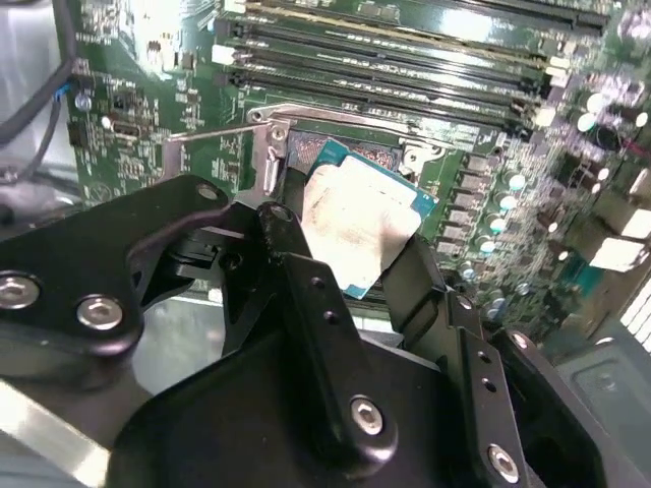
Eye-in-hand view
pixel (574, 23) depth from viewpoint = 7 in.
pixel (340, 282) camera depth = 6 in.
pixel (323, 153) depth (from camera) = 5 in.
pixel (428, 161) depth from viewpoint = 8 in.
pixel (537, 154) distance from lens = 8 in.
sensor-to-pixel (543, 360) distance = 4 in.
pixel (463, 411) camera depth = 3 in.
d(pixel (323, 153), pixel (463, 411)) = 4 in.
